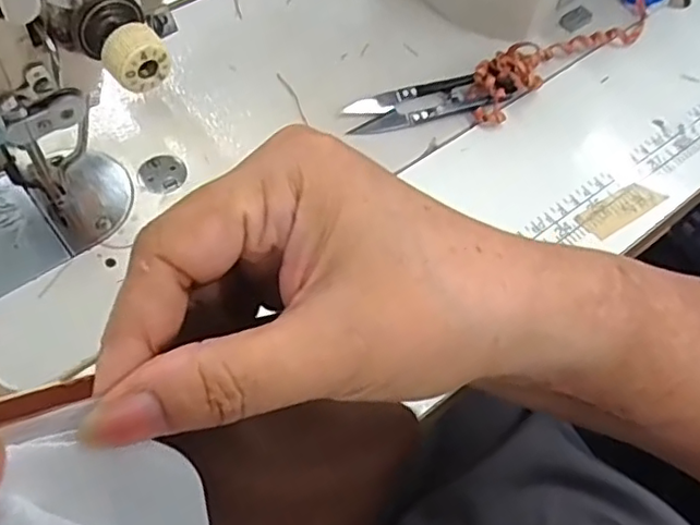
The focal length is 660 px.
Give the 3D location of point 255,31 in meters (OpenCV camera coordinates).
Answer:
(-0.057, -0.140, 0.400)

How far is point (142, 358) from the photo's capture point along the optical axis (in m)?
0.161

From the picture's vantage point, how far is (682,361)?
19.6cm

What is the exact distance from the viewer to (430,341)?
0.163m

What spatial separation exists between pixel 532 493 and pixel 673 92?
271mm

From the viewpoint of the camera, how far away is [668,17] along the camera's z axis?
433 mm

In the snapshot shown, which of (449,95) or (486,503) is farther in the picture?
(486,503)

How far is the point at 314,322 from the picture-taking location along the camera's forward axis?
0.163 meters

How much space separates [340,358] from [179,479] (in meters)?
0.056

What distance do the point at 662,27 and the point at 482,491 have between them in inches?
12.61

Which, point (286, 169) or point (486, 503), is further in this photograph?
point (486, 503)

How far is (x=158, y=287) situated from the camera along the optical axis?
0.161 metres

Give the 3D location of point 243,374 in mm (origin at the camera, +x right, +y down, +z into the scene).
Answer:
(-26, 27, 160)

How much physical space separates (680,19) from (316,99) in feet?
0.828

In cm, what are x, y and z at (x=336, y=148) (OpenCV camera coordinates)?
(-0.3, -2.9, 16.7)

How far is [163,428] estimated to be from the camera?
16.0 centimetres

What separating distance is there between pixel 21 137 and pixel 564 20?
0.326m

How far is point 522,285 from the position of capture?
0.175 metres

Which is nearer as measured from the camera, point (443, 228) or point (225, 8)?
point (443, 228)

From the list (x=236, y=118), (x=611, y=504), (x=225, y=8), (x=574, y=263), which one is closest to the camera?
(x=574, y=263)

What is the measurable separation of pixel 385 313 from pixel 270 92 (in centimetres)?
24.6

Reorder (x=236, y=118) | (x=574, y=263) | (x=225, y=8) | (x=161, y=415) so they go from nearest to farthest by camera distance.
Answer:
(x=161, y=415) → (x=574, y=263) → (x=236, y=118) → (x=225, y=8)

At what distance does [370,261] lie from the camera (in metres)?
0.162
